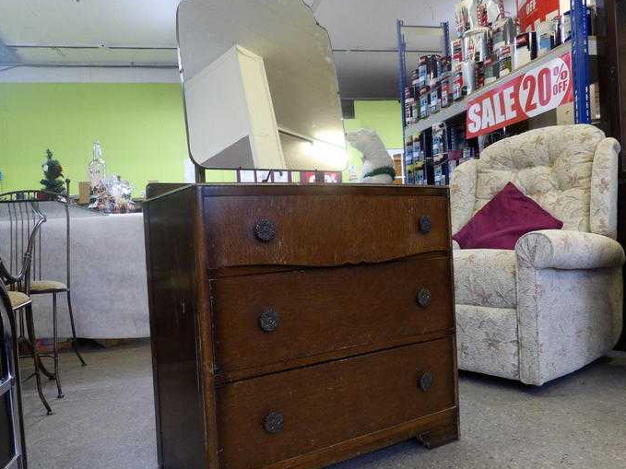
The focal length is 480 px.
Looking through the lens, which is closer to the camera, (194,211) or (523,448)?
(194,211)

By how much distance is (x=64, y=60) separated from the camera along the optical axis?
22.7 feet

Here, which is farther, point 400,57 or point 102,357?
point 400,57

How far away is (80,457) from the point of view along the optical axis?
1.40 meters

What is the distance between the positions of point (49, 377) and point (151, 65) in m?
6.21

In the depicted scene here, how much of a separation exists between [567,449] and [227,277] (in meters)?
1.03

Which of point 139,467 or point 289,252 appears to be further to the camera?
point 139,467

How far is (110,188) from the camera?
3.41 meters

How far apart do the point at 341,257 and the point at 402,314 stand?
10.0 inches

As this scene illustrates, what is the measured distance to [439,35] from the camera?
21.2 feet

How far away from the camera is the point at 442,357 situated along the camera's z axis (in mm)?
1334

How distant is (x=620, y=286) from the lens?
2035 mm

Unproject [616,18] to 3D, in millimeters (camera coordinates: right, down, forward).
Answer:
(1433, -1018, 2301)

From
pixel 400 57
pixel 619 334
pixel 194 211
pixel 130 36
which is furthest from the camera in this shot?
pixel 130 36

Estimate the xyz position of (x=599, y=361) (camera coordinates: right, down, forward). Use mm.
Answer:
(1255, 558, 2084)

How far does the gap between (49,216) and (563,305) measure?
10.0ft

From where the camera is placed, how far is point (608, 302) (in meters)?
1.94

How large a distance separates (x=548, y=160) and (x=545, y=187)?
13 centimetres

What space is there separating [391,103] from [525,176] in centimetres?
683

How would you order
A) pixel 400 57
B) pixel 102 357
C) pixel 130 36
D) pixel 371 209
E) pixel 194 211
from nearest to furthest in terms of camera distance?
pixel 194 211, pixel 371 209, pixel 102 357, pixel 400 57, pixel 130 36

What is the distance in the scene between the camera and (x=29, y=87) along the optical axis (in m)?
7.06

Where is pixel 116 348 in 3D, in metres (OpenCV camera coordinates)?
(-1.21, 0.71, 2.94)

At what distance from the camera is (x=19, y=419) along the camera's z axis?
3.22 feet
